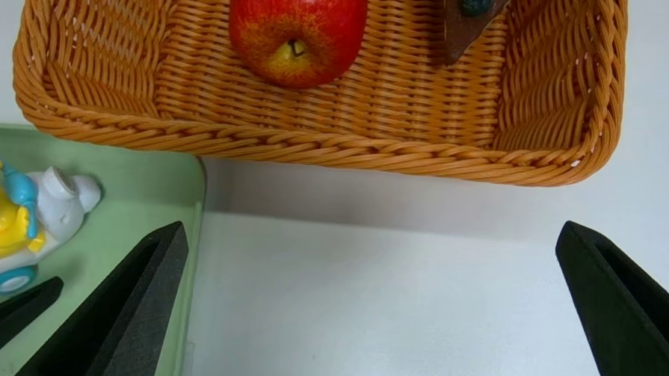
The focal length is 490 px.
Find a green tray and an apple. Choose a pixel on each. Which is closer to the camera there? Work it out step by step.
Green tray: pixel (153, 182), depth ≈ 31.8 cm
Apple: pixel (296, 25), depth ≈ 24.7 cm
Comparison: 24.7 < 31.8
Closer: apple
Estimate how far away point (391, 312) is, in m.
0.30
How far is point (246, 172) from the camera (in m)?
0.32
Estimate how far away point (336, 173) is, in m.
0.32
